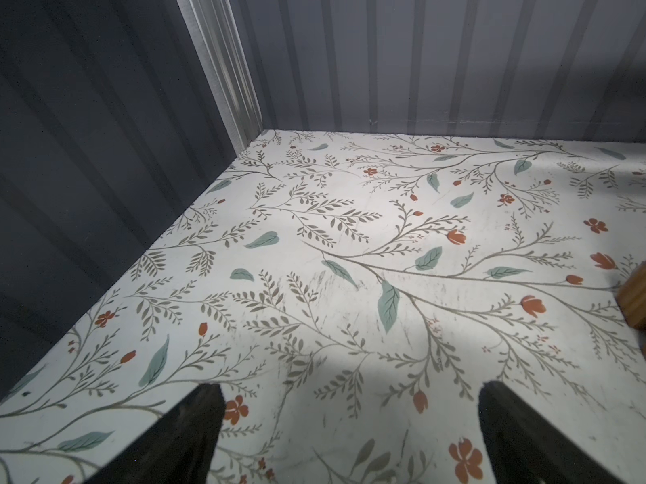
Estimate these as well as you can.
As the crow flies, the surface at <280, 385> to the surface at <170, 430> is 10.3cm.
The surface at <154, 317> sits 22.0cm from the camera.
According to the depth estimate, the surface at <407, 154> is 32.5cm from the camera.
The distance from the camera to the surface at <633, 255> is 18.6cm.
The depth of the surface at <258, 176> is 33.9cm.
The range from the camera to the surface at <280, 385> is 17.0cm.
